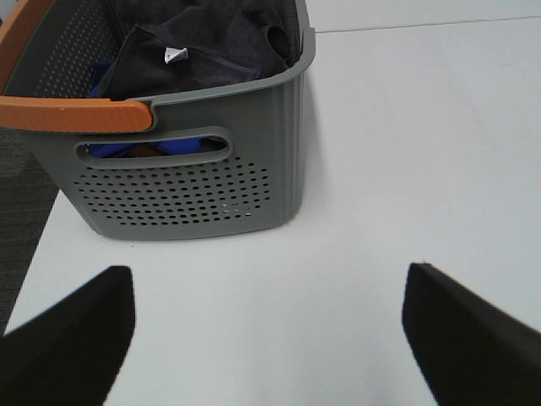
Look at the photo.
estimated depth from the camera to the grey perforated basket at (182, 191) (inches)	14.8
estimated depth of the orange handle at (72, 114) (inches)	11.5
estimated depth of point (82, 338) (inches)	3.5
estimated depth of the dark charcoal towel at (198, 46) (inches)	19.1
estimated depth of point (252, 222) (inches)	16.8
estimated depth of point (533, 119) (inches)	20.6
